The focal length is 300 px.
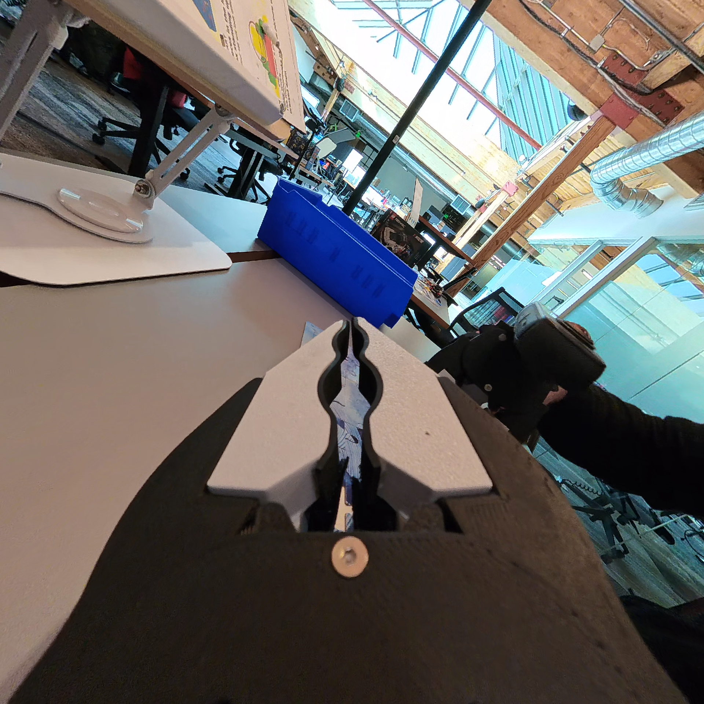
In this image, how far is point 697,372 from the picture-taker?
8.877 feet

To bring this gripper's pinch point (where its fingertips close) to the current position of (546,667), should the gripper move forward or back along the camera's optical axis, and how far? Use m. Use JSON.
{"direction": "back", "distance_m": 0.113}

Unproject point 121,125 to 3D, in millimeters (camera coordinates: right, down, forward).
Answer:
(-1828, -1799, 2342)

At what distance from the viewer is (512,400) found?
0.777ft

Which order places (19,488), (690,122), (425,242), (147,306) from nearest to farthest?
(19,488)
(147,306)
(425,242)
(690,122)

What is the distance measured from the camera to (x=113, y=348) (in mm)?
194

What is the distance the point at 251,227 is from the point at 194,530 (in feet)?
1.838

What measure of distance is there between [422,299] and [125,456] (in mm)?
1729

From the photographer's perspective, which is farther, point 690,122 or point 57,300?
point 690,122

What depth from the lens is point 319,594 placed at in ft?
0.147

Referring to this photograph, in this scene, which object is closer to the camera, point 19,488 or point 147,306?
point 19,488

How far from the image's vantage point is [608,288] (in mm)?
3523

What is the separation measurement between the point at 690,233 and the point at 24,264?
14.836 feet

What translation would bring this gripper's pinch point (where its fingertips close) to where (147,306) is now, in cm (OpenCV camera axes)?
(-16.7, -2.2, 8.9)

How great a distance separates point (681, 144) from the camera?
2.278m

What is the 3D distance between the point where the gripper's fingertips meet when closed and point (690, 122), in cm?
363.3

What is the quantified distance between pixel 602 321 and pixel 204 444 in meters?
4.586

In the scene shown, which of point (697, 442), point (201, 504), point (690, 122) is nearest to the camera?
point (201, 504)

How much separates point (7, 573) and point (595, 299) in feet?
15.583

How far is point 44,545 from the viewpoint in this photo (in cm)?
11.6

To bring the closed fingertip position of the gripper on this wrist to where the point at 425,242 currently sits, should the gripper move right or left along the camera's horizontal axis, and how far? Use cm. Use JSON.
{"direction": "right", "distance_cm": 41.8}

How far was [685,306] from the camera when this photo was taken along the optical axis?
114.52 inches

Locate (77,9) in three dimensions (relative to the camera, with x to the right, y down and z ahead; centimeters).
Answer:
(-14.2, -17.7, 15.3)

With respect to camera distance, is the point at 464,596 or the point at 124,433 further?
the point at 124,433

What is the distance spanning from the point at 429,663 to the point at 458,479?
32 mm

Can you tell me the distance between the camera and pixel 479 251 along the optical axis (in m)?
3.812

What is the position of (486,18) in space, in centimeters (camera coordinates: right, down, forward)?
(137.8, -342.8, 303.6)
